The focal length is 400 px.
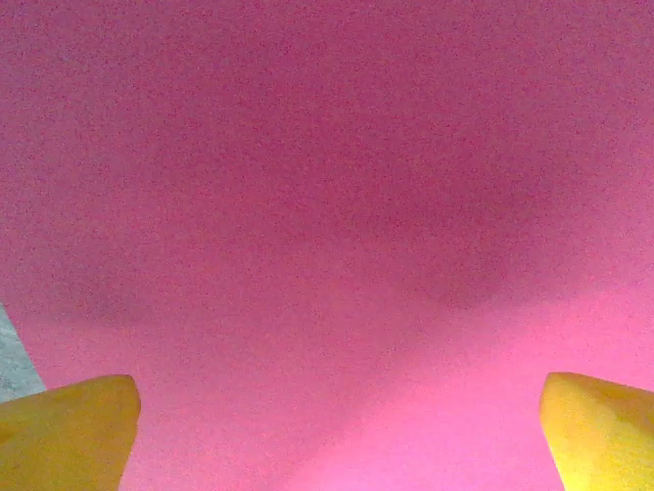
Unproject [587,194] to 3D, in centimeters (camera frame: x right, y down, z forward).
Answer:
(6.1, -1.2, 9.5)

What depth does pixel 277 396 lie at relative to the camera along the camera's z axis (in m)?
0.12

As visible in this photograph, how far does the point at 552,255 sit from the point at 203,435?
118mm

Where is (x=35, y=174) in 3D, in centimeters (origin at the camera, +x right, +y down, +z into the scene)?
(-6.6, -1.6, 8.8)

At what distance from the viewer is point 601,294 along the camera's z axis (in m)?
0.11

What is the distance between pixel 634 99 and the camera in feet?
0.28

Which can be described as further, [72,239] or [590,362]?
[590,362]

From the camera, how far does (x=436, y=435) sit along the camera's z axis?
13.3 centimetres

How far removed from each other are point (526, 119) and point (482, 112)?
10mm

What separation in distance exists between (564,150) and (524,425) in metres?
0.09

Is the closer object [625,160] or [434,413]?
[625,160]

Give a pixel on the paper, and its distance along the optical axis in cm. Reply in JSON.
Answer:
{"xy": [328, 205], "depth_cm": 9.4}

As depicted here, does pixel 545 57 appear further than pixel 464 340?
No

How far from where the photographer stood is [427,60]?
0.08 m

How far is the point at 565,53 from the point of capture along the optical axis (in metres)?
0.08

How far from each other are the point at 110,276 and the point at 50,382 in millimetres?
45

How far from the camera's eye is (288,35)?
77 mm

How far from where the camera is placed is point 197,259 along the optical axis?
0.327ft
